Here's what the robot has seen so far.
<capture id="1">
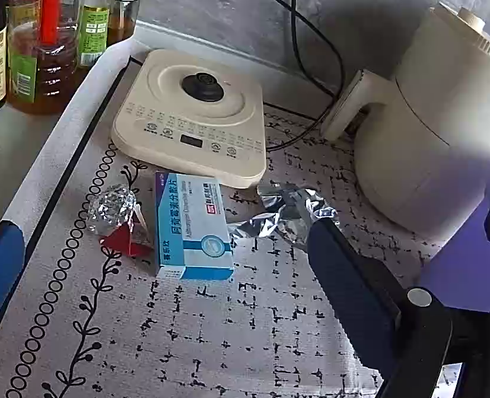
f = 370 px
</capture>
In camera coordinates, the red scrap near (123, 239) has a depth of 301 mm.
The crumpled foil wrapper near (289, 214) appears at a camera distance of 374 mm.
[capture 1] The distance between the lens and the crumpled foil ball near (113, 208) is 301 mm.
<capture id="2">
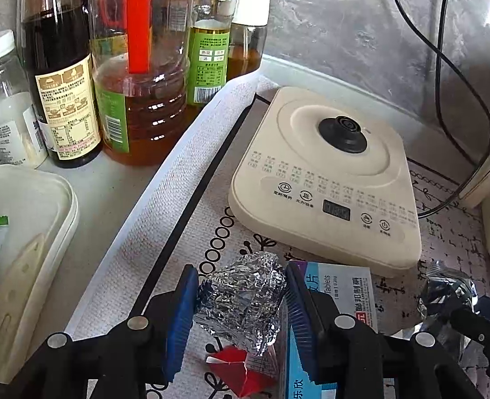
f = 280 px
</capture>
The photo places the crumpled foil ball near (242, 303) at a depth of 102 mm.
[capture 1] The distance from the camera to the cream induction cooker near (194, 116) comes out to 411 mm.
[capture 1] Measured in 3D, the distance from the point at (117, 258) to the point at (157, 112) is 178 mm.
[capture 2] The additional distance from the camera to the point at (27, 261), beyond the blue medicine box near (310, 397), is 21 mm.
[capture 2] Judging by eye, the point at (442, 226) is 263 mm from the camera.
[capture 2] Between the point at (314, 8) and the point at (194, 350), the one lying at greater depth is the point at (314, 8).
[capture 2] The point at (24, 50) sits 136 mm from the camera.
